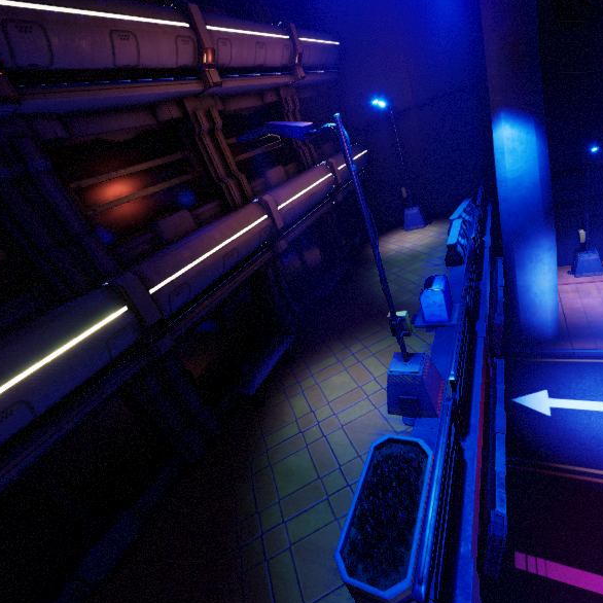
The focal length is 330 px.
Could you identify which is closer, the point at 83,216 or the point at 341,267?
the point at 83,216

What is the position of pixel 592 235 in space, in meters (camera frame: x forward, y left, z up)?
(15.62, -13.92, 3.17)

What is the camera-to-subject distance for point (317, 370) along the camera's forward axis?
9.43m

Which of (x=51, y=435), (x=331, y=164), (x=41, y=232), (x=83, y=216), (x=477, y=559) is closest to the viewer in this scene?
(x=51, y=435)

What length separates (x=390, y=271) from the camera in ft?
44.1

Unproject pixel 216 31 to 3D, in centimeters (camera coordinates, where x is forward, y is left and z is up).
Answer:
(850, 217, 693)

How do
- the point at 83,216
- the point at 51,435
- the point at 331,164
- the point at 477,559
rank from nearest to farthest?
1. the point at 51,435
2. the point at 83,216
3. the point at 477,559
4. the point at 331,164

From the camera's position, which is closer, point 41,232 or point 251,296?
point 41,232

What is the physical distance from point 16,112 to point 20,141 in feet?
1.58

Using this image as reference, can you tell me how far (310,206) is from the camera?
39.5ft

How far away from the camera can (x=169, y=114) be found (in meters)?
8.27

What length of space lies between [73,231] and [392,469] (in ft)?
23.1

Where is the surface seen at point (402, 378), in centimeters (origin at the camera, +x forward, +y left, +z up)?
(666, -206, -156)

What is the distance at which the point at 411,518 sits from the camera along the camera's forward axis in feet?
15.0

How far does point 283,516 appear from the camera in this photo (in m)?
6.03

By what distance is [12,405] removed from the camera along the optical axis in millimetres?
4606

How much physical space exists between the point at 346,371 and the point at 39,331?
21.8 ft

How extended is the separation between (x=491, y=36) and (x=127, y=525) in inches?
685

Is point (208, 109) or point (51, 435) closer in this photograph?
point (51, 435)

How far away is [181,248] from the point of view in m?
7.31

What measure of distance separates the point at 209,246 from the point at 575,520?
11.1 metres

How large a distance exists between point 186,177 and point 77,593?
9.11m

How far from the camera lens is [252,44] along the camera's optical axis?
9707mm
